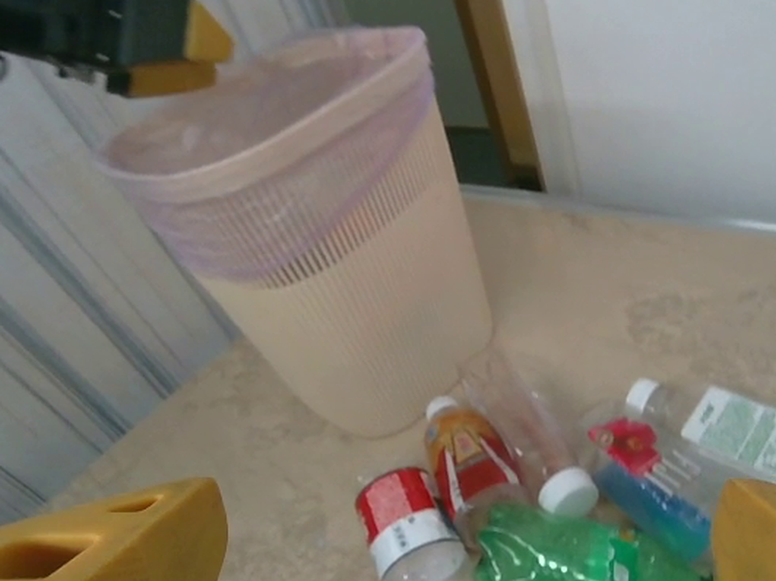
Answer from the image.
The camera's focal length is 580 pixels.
(1) down or up in the image to bring the gripper closer to the green bottle? Answer in JSON.
Solution: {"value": "down"}
(2) Which horizontal direction does the green bottle take toward the red label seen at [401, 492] in this image, right or left? Answer in JSON.
Solution: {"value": "left"}
